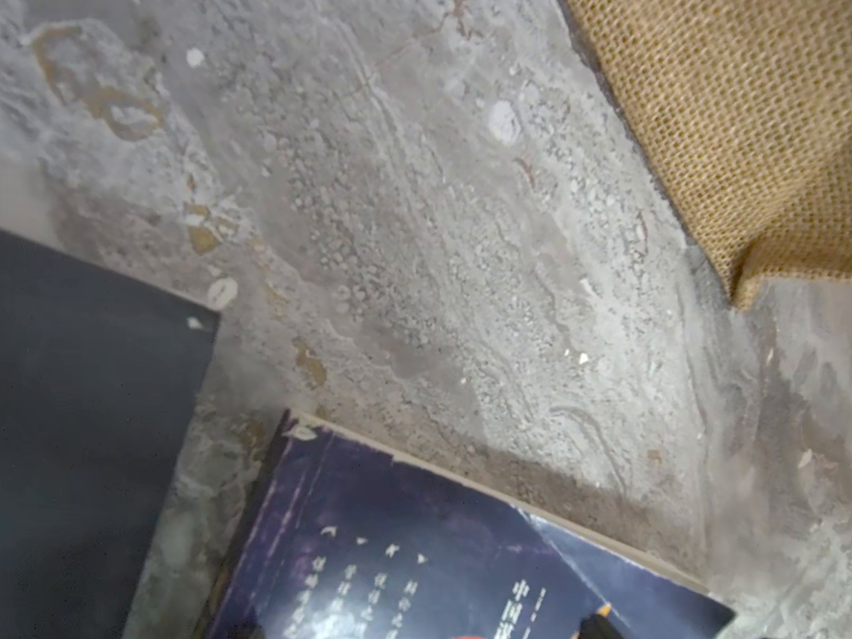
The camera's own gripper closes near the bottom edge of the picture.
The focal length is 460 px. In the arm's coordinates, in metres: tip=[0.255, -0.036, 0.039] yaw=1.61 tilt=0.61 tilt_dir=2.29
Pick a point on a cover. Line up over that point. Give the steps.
Cover: at (418, 597)
Going straight down, the gripper lands at: (402, 610)
Gap right in the picture ≈ 0.003 m
Gap up in the picture ≈ 0.002 m
Picture right, in the arm's axes = (cos(yaw), sin(yaw)) = (cos(1.61), sin(1.61)) = (-0.039, 0.999)
Picture up, in the arm's axes = (-sin(yaw), cos(yaw)) = (-0.999, -0.039)
Move = gap right × picture right + gap up × picture up = 0.003 × (-0.039, 0.999) + 0.002 × (-0.999, -0.039) = (-0.002, 0.003) m
New position = tip + move = (0.255, -0.036) + (-0.002, 0.003) = (0.253, -0.033) m
Distance to move = √((-0.002)² + 0.003²) = 0.004 m
Already lined up (within 0.02 m)? 0.004 < 0.02, so yes
